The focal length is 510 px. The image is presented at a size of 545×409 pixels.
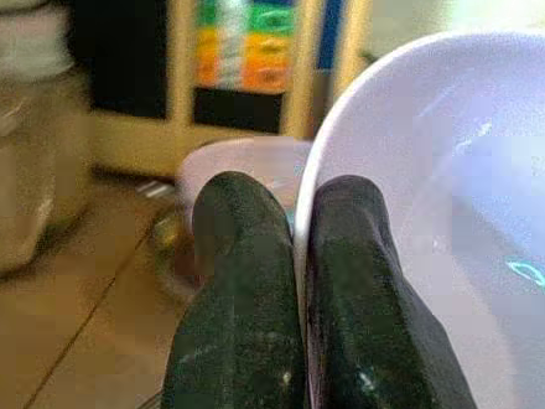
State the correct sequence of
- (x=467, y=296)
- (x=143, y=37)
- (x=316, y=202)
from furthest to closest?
(x=143, y=37) > (x=467, y=296) > (x=316, y=202)

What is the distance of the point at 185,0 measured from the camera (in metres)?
0.332

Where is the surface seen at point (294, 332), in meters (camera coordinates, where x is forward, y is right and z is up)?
(0.061, 0.003, -0.016)

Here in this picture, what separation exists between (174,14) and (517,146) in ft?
0.859

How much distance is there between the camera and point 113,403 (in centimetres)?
22.6

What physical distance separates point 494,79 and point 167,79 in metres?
0.267

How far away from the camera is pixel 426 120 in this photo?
13.4 cm

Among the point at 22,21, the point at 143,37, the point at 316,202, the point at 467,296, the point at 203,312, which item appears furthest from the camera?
the point at 143,37

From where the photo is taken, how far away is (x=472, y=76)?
0.131 metres

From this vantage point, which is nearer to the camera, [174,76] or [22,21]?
[22,21]

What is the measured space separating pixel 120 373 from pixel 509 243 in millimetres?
185

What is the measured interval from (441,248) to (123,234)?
252 millimetres

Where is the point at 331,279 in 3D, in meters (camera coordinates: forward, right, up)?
(0.067, 0.008, -0.010)

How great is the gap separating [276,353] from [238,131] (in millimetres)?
322

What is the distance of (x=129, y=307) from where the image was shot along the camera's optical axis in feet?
0.932

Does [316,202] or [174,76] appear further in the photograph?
[174,76]

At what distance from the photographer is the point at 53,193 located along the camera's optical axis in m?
0.295

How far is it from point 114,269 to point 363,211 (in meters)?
0.261

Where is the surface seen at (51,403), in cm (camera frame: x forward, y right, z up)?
(22.1, -9.9, -8.9)

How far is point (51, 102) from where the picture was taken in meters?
0.271

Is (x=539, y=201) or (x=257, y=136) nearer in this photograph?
(x=539, y=201)

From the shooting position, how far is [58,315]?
27.1cm

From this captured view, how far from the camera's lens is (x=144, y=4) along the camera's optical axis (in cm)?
33.5
